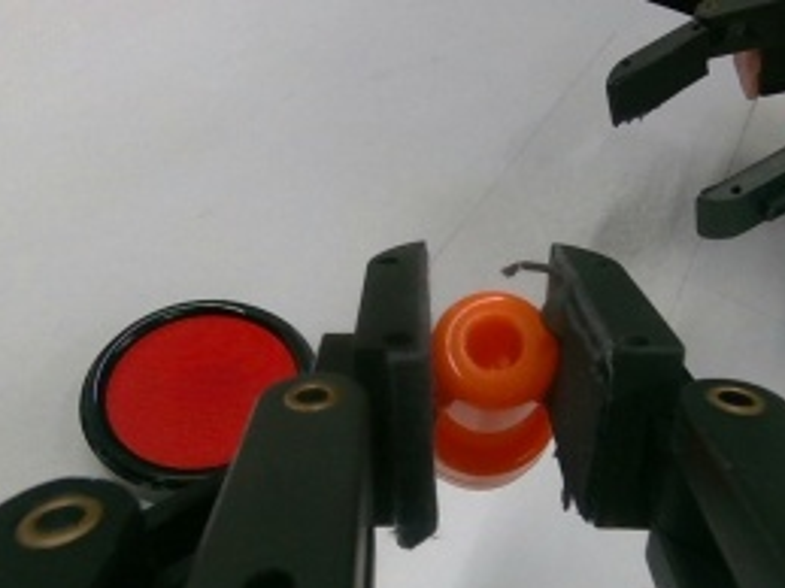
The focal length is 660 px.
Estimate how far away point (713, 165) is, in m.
0.328
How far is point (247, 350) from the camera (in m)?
0.206
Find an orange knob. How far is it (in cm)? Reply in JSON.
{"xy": [492, 340], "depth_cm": 10.6}
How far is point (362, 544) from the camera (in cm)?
6.1
